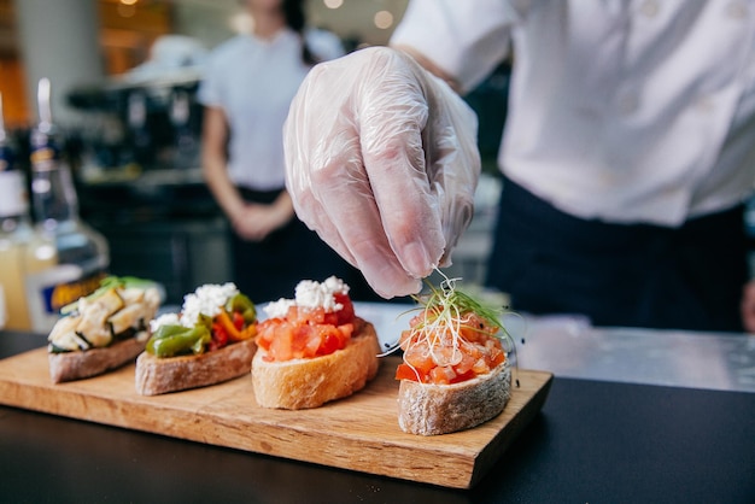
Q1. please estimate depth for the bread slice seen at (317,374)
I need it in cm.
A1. Maybe 62.6 centimeters.

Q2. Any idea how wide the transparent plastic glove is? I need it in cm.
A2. Around 11.1 centimeters, I'd say.

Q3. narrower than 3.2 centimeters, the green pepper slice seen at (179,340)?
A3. Yes

